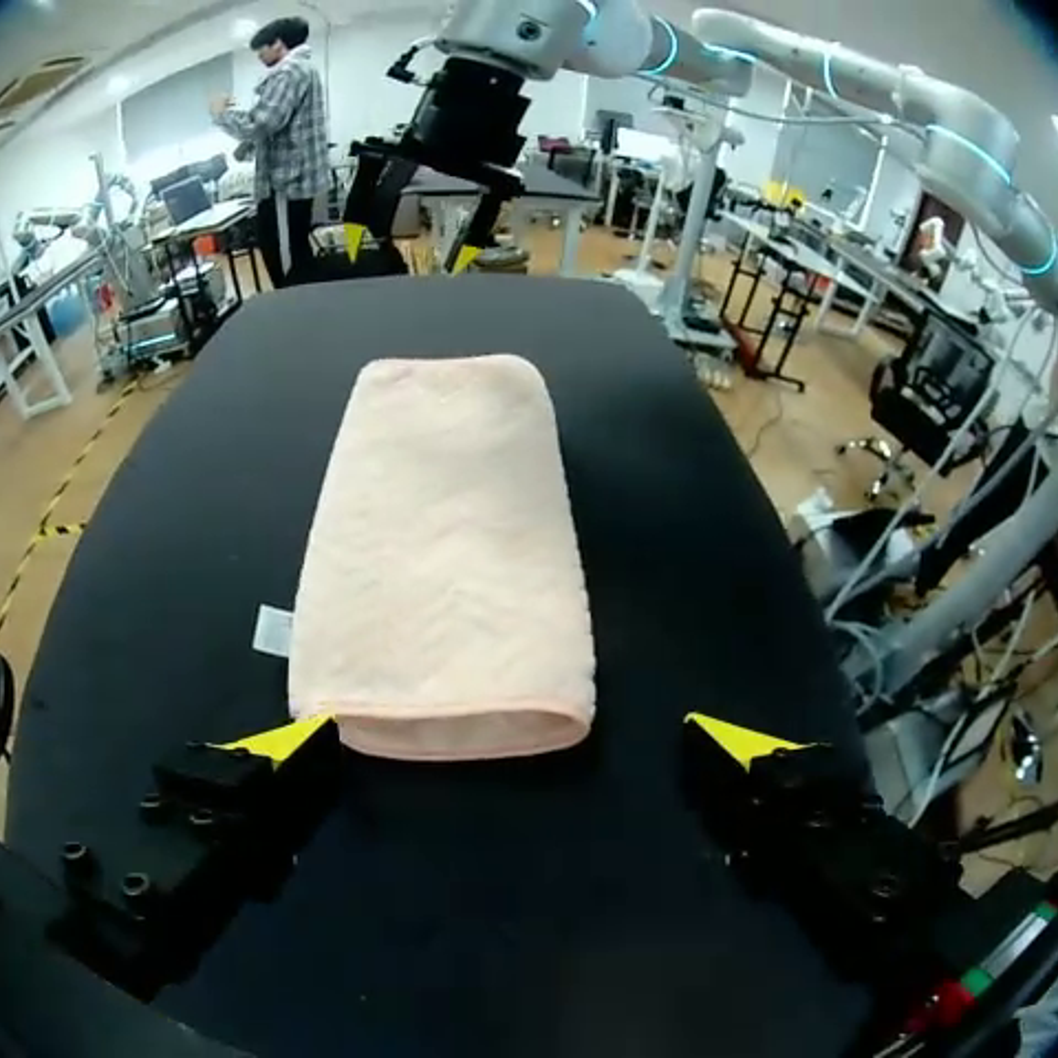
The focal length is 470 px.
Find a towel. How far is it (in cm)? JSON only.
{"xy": [444, 629], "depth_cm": 25.2}
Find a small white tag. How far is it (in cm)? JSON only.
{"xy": [276, 622], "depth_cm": 26.4}
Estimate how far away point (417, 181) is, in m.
1.347
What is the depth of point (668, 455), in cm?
42.5
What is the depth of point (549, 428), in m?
0.374
